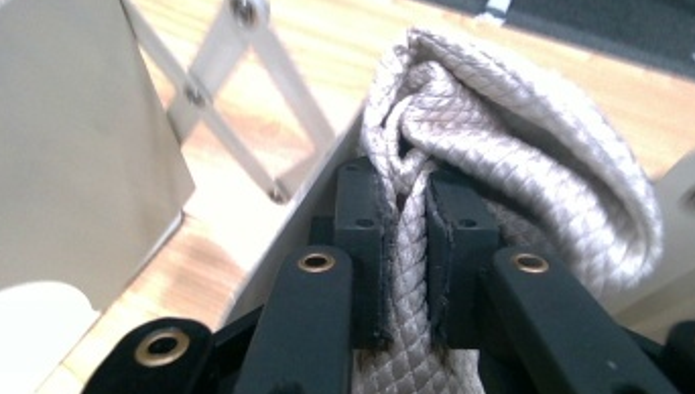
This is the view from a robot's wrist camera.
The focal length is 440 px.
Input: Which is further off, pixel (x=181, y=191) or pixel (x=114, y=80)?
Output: pixel (x=181, y=191)
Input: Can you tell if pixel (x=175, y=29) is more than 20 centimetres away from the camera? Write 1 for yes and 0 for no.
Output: 1
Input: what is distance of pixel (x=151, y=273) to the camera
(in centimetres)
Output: 23.5 centimetres
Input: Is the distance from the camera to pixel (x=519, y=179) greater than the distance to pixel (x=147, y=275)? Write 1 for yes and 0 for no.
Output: 0
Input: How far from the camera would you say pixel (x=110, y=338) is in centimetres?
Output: 21.7 centimetres
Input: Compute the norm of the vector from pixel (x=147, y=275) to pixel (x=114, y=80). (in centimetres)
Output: 11.1 centimetres
